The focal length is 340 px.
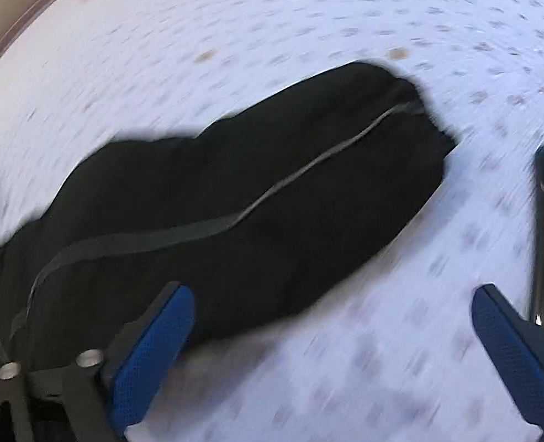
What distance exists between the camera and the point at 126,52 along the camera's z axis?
45.3 centimetres

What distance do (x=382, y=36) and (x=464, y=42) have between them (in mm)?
82

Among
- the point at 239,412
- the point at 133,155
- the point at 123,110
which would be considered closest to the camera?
the point at 239,412

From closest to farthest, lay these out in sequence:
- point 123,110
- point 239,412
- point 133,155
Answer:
point 239,412 < point 133,155 < point 123,110

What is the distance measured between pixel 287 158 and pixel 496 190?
0.486ft

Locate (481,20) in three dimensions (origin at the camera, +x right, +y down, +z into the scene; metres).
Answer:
(0.208, -0.207, 0.256)

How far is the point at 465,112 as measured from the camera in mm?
225

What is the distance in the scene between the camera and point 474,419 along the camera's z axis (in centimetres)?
15.2

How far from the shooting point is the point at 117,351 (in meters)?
0.085

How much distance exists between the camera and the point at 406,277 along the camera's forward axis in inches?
7.82

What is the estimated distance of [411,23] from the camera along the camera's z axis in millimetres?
279

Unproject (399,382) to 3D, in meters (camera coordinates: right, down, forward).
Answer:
(0.071, 0.098, 0.177)

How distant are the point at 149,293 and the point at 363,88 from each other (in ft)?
0.667

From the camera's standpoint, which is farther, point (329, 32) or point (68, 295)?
point (329, 32)

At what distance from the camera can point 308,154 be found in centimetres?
22.4

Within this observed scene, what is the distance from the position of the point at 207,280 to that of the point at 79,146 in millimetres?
298

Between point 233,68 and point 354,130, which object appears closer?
point 354,130

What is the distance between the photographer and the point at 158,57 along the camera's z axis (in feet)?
1.318

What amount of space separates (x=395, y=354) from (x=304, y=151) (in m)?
0.144

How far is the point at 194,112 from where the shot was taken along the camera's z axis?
1.053ft

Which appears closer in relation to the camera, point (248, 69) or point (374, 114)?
point (374, 114)

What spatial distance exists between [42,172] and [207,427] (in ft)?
1.311

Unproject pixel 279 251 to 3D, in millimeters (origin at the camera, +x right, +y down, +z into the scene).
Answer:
(5, 19, 215)
